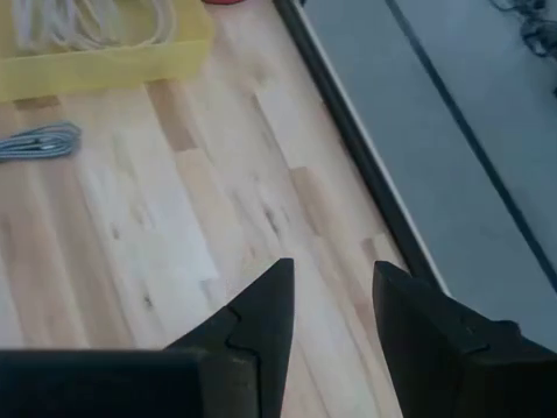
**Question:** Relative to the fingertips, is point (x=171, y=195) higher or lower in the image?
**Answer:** Higher

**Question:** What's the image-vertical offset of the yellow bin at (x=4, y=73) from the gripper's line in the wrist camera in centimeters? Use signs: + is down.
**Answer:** -5.2

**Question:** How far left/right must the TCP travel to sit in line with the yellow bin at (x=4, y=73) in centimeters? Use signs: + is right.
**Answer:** -28.8

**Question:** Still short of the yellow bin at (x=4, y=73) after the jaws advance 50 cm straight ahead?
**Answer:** No

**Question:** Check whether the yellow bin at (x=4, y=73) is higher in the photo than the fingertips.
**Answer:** Yes

